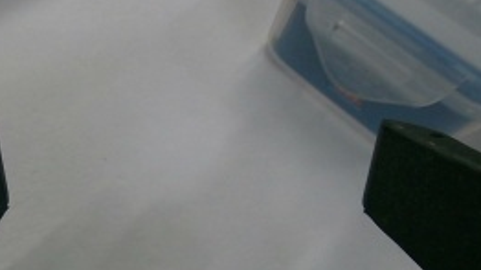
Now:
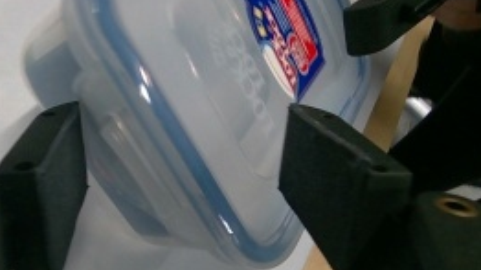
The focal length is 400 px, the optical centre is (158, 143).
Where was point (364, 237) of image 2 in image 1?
on the gripper
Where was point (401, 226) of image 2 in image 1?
on the gripper
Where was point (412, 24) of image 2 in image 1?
out of view
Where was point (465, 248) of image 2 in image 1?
on the gripper
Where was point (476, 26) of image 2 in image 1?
out of view
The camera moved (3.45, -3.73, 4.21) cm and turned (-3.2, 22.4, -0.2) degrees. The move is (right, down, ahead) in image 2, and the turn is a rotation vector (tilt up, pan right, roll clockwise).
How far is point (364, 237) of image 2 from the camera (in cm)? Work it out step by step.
Match in image 1: it moves with the camera, so can't triangulate
Depth by eye: about 7.7 cm
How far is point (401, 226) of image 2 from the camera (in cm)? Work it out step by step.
Match in image 1: it moves with the camera, so can't triangulate
Depth by eye: about 7.4 cm
